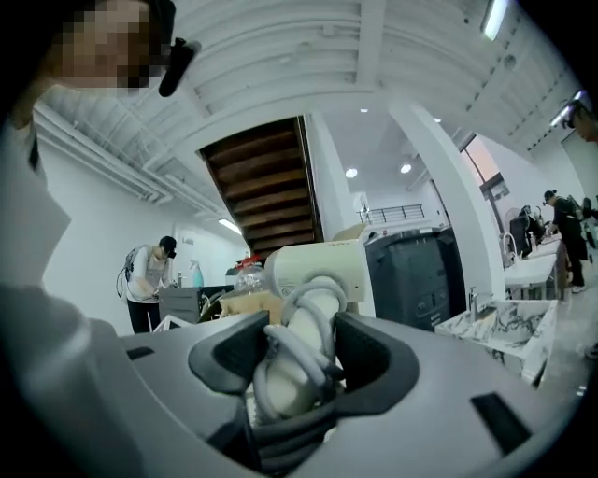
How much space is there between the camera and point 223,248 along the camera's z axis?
3718mm

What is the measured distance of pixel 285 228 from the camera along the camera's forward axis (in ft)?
7.820

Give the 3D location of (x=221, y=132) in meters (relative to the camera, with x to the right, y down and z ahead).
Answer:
(-0.845, -1.174, 1.148)

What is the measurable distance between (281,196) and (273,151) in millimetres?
627

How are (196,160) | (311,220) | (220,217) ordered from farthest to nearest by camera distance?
(220,217)
(311,220)
(196,160)

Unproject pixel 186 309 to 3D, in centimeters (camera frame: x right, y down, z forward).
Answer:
(-78.9, 45.8, 75.2)

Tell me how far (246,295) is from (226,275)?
4.012ft

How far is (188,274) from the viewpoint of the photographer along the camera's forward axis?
2368 millimetres

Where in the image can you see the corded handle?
[301, 359]

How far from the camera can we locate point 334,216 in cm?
112.7

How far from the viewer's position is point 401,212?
624.7 cm

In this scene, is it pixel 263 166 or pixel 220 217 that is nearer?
pixel 263 166

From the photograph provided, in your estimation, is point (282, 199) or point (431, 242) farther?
point (282, 199)

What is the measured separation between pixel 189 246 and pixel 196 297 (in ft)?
8.025

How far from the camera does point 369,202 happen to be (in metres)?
6.465

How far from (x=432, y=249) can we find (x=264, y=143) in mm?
1962

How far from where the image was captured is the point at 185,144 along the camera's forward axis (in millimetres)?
1120

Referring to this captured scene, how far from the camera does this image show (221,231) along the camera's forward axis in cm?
373.4
